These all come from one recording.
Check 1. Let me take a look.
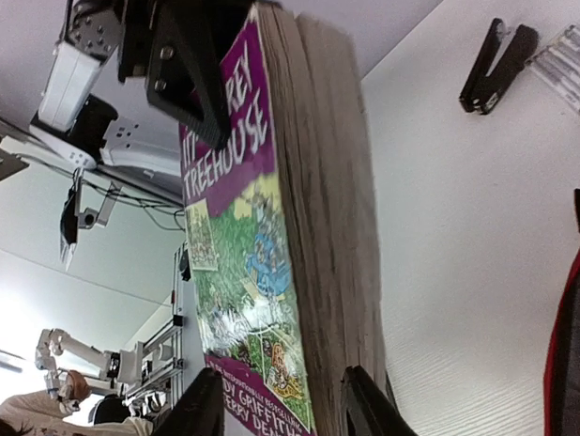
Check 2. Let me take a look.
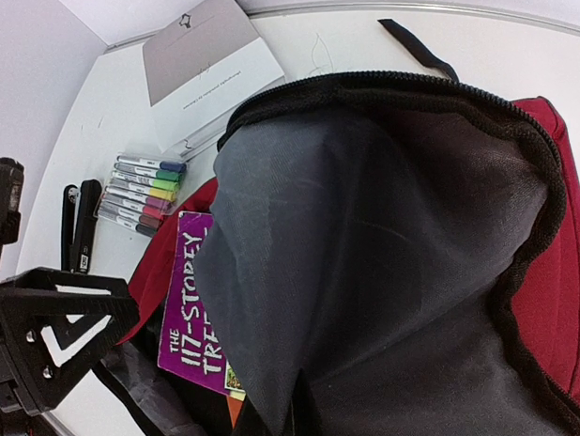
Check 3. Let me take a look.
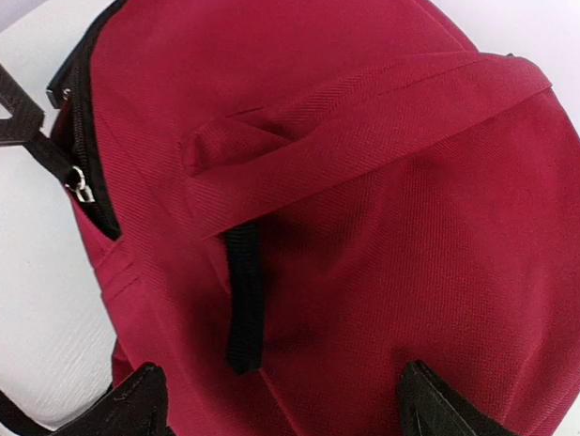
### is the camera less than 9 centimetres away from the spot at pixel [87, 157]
Nope

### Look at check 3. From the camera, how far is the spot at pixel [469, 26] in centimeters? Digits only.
40.7

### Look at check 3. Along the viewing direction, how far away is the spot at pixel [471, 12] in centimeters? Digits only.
38.8

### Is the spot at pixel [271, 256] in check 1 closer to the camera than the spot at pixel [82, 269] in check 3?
Yep

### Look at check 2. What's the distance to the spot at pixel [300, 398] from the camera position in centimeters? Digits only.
7.4

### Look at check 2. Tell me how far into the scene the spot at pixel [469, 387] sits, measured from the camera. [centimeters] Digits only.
17.6

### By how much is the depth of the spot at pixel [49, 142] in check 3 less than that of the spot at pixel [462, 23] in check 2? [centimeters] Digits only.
21.0

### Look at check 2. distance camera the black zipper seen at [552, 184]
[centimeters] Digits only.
13.9

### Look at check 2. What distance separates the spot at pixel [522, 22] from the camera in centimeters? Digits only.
30.7

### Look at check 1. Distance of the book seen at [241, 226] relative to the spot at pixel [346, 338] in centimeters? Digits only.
5.3

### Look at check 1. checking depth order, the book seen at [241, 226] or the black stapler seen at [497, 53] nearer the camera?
book

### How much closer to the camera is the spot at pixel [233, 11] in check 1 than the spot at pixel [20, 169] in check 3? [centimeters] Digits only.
7.6

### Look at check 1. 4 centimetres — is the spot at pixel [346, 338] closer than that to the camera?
Nope

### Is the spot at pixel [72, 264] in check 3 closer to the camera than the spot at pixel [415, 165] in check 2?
Nope

